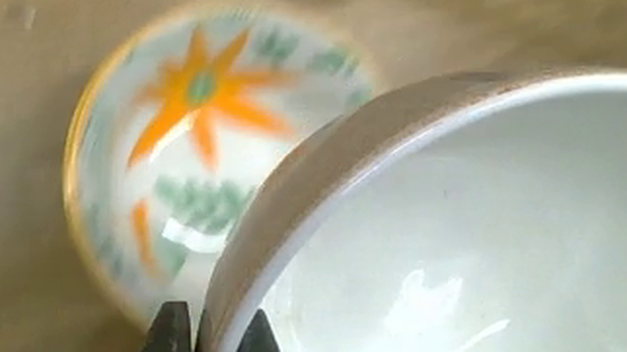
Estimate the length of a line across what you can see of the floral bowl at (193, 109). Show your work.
True size ≈ 11.0 cm
Edges: (87, 266), (291, 13)
Apparent size = √((291 − 87)² + (266 − 13)²) = 325 px
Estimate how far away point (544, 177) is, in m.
0.160
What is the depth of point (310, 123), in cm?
29.8
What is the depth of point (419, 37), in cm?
35.3
